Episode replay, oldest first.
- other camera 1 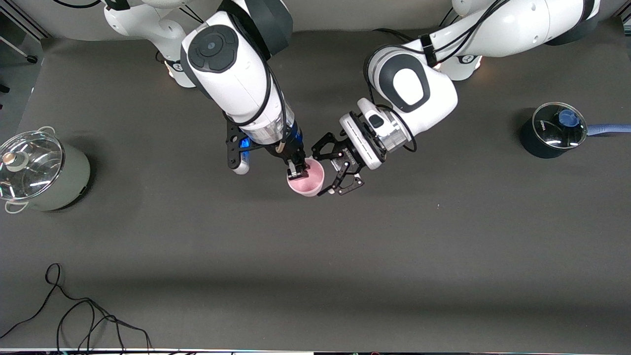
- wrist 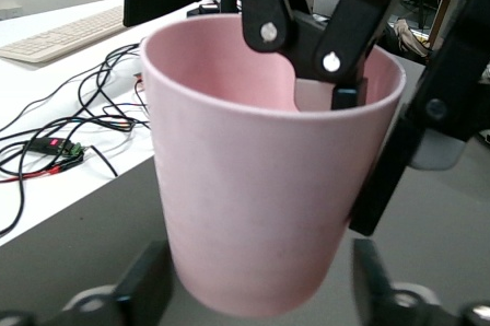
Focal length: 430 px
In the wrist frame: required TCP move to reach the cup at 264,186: Right: 0 in, then up: 2 in, then back: 2 in
